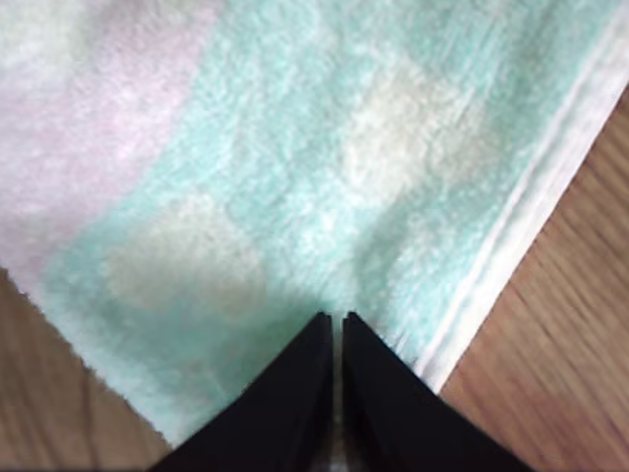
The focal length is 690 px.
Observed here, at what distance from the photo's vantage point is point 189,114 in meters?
0.159

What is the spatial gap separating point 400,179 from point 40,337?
9.7 cm

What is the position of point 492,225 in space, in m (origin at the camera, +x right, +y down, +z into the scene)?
(0.034, -0.002, 0.133)

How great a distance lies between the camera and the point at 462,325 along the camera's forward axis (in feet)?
0.439

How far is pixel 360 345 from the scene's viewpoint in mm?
115

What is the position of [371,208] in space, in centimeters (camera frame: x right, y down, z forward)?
(1.2, -0.6, 14.1)

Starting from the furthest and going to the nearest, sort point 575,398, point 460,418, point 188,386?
point 188,386 > point 575,398 > point 460,418

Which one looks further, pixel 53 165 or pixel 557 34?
pixel 53 165

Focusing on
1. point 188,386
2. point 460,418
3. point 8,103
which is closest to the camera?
point 460,418

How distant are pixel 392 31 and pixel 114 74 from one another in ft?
0.226

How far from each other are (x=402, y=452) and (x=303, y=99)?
8.7cm

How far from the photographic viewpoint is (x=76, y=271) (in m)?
0.165

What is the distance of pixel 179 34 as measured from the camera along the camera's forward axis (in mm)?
162

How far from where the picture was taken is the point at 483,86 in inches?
5.41

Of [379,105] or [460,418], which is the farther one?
[379,105]

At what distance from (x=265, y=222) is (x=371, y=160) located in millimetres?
26

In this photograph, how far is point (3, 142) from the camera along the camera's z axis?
17.6 centimetres

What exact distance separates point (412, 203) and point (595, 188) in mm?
35

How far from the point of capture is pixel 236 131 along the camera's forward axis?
15.5cm

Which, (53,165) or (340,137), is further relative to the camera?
(53,165)

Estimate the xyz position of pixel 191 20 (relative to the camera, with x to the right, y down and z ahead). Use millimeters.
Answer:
(-29, -51, 162)

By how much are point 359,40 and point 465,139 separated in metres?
0.032

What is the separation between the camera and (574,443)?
0.127 meters
